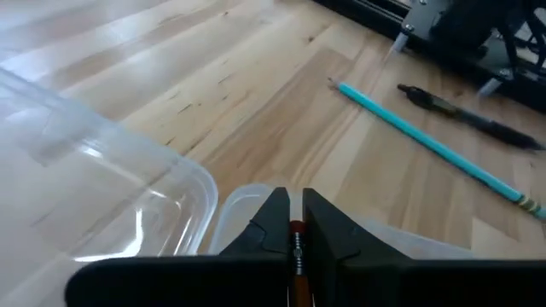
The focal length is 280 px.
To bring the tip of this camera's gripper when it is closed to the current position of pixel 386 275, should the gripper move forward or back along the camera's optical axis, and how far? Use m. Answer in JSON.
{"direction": "back", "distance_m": 0.065}

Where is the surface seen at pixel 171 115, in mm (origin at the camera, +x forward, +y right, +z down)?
(182, -68, -27)

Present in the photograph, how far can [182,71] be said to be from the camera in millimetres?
212

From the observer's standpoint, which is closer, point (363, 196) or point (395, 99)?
point (363, 196)

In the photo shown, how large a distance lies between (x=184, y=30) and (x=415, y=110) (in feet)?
0.73

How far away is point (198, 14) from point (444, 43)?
263 millimetres

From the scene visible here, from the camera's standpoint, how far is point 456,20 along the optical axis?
293mm

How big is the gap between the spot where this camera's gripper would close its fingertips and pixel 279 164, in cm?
7.1

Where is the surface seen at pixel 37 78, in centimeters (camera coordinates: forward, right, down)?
(17.5, -15.2, -5.0)

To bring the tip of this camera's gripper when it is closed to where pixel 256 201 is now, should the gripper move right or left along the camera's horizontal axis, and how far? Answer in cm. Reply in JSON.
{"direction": "left", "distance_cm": 2.1}

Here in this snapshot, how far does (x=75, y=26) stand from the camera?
0.21 m

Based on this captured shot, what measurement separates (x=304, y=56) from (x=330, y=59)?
27mm

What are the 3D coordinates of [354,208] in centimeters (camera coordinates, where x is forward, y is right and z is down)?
(17.1, 4.9, 3.3)

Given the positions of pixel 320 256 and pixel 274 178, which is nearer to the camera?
pixel 320 256

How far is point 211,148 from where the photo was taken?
174 millimetres

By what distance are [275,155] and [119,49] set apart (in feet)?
0.49

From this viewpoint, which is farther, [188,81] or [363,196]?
[188,81]

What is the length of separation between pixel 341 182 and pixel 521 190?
0.16 meters

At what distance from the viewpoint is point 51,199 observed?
0.13 metres

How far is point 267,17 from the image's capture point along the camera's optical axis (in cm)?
29.7

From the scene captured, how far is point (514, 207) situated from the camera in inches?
8.01

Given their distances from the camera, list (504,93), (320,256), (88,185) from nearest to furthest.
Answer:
(320,256) → (88,185) → (504,93)

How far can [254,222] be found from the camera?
0.08 metres

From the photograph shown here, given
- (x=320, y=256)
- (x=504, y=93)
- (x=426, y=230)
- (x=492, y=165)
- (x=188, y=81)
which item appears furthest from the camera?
(x=504, y=93)

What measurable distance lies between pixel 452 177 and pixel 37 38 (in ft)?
1.06

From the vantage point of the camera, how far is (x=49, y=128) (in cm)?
15.6

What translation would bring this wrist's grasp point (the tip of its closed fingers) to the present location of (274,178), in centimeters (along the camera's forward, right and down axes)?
(6.2, -1.1, -0.5)
